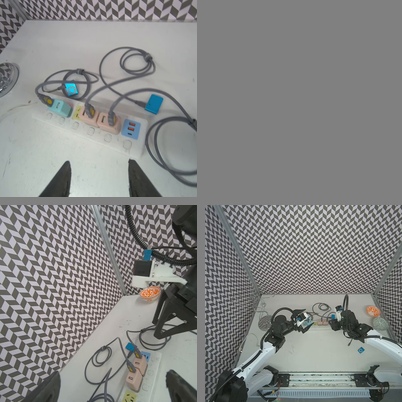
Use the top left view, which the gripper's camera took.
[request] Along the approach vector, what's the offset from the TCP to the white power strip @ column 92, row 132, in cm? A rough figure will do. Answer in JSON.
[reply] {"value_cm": 14}
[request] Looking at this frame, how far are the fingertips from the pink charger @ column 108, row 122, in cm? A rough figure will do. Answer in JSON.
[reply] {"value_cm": 13}
